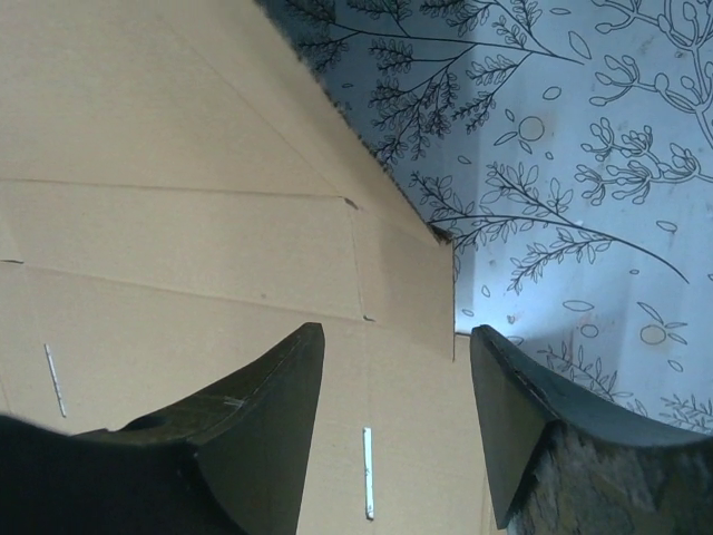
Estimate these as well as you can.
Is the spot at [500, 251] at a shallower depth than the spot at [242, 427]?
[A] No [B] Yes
[A] No
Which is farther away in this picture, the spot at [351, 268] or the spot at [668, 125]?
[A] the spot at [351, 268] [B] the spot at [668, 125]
[A] the spot at [351, 268]
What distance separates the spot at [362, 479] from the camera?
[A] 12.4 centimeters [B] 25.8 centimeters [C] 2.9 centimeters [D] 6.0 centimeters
[B] 25.8 centimeters
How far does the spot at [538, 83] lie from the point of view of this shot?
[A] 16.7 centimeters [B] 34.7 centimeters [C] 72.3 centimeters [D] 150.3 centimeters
[A] 16.7 centimeters
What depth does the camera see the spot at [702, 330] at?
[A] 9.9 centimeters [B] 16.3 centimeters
[B] 16.3 centimeters
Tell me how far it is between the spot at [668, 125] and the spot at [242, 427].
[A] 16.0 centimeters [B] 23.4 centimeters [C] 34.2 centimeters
[A] 16.0 centimeters
